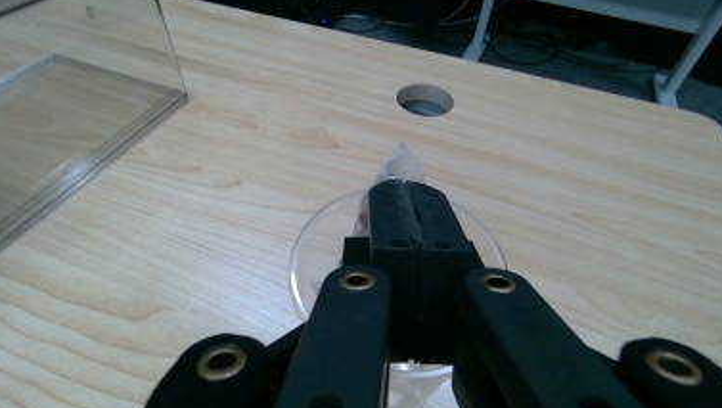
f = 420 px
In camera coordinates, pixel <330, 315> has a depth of 2.6 in.
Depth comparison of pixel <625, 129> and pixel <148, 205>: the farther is pixel <625, 129>.
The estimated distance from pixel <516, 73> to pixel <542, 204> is 6.8 in.
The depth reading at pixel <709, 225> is 10.9 in.
